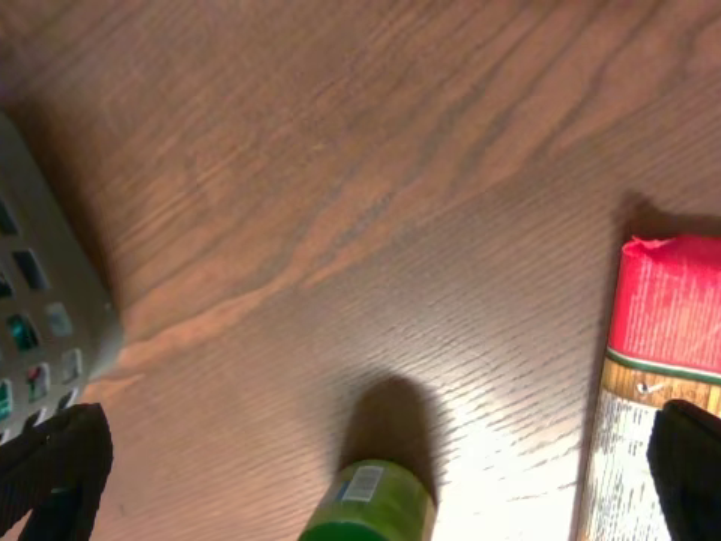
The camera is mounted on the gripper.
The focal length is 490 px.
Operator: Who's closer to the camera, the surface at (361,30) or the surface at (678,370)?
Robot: surface at (678,370)
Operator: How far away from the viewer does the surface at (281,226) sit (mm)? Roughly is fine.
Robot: 287
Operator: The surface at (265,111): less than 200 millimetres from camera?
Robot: no
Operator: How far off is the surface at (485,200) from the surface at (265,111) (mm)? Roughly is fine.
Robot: 133
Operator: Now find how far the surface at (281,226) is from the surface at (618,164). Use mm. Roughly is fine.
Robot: 181
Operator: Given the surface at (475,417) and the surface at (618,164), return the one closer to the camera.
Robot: surface at (618,164)
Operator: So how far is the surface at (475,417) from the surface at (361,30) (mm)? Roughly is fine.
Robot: 217
